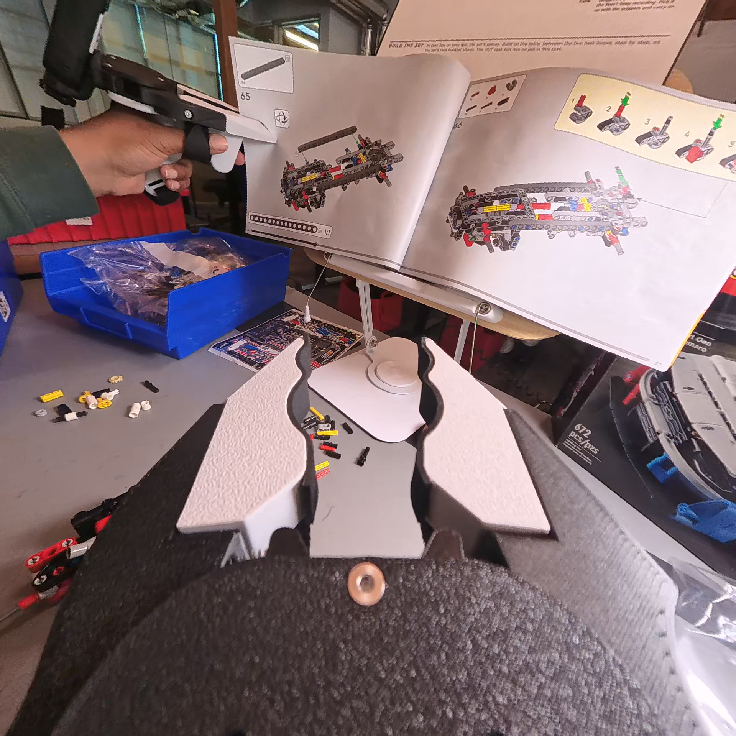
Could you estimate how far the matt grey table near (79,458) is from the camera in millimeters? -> 283mm
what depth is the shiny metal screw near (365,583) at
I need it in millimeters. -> 52mm
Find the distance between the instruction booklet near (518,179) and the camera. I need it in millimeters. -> 266mm
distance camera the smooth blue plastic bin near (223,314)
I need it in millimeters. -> 469mm
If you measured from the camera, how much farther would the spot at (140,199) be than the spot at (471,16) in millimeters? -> 365mm
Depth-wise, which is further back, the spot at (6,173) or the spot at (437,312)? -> the spot at (437,312)
